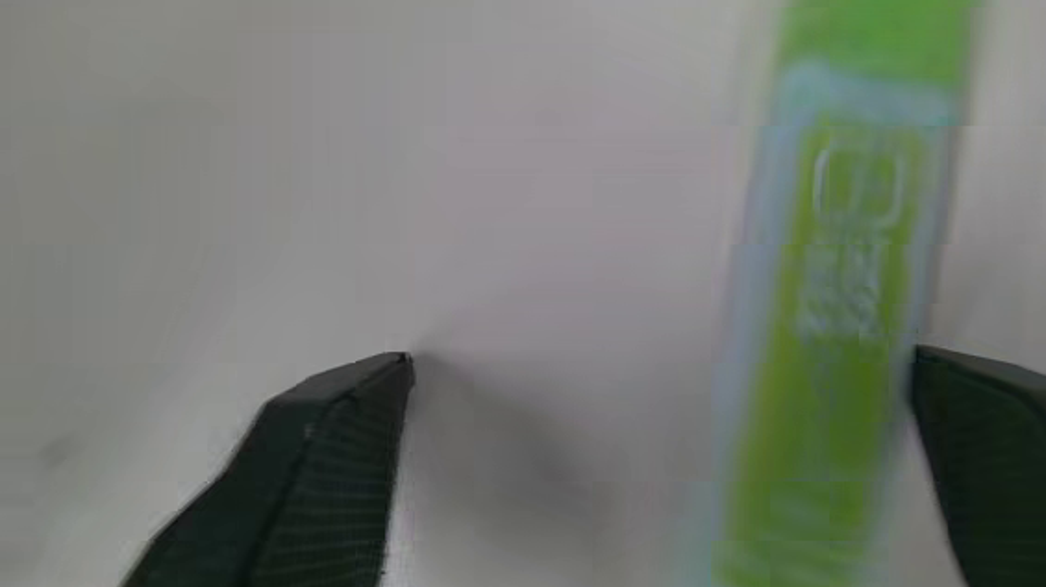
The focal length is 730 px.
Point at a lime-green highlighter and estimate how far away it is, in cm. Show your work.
Location: (834, 260)
Edge pixels: (735, 252), (928, 286)
Size in the image = √((928 - 735)² + (286 - 252)²) = 196 px
Actual size ≈ 2.5 cm
Distance from the camera = focal length × actual size / size in the image = 730 × 2.5 / 196 = 9.3 cm
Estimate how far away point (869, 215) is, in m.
0.092
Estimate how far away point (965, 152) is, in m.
0.095
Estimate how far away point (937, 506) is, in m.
0.084
